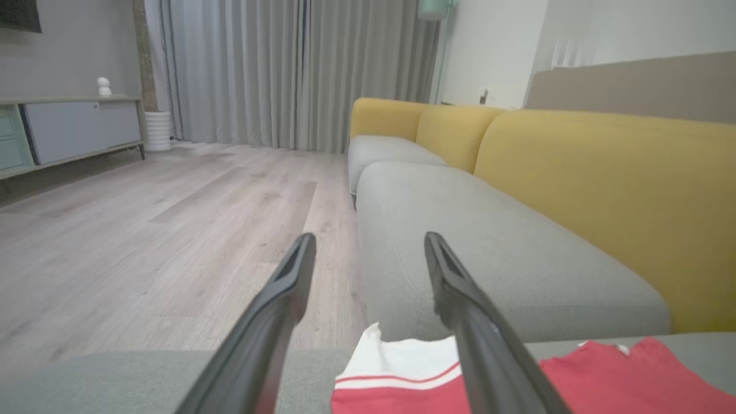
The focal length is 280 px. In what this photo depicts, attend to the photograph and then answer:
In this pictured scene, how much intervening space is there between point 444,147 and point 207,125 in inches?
109.30

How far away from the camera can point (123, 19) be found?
226.2 centimetres

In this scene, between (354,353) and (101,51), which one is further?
(101,51)

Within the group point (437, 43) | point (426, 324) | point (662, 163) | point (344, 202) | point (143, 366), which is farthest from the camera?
point (437, 43)

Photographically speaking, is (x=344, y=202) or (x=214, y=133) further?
(x=214, y=133)

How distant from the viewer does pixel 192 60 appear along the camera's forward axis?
116.15 inches

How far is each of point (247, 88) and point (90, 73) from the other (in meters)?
1.38

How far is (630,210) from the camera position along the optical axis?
66.5cm

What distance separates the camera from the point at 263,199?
1729 millimetres

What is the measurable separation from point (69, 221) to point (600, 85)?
2376mm

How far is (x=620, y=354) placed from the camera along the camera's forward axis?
0.983ft

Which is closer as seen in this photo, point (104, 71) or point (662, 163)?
point (662, 163)

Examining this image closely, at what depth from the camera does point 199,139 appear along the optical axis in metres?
3.25

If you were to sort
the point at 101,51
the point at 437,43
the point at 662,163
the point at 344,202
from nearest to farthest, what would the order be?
the point at 662,163 < the point at 344,202 < the point at 101,51 < the point at 437,43

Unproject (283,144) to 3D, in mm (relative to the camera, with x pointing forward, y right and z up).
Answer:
(3392, -1020, 902)

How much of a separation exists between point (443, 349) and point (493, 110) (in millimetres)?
1514

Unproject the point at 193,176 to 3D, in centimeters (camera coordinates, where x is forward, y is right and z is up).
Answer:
(202.1, -126.5, 31.3)

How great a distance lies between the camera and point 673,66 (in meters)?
0.84

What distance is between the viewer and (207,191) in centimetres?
175.8

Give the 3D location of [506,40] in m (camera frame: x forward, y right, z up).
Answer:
(1.789, 0.905, 1.164)

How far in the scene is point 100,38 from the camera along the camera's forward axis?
2074mm

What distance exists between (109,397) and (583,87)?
5.544ft

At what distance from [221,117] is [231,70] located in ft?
1.73
